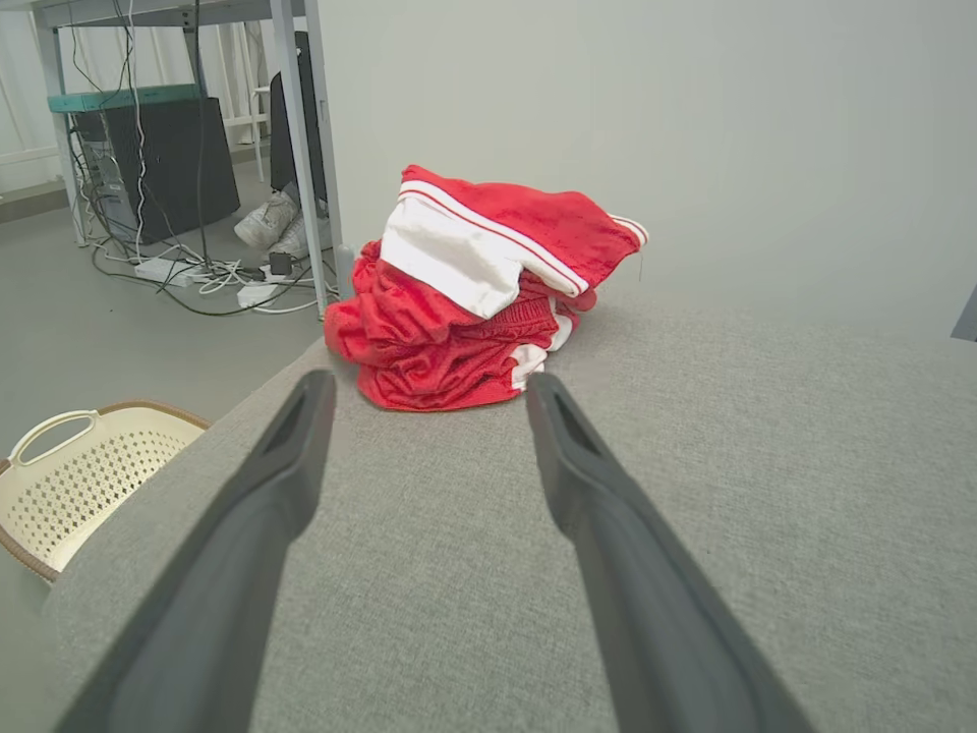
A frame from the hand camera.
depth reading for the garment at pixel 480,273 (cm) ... 30.4
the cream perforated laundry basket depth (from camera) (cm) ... 59.1
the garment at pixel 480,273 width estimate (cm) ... 15.4
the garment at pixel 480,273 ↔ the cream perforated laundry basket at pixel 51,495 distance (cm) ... 62.1
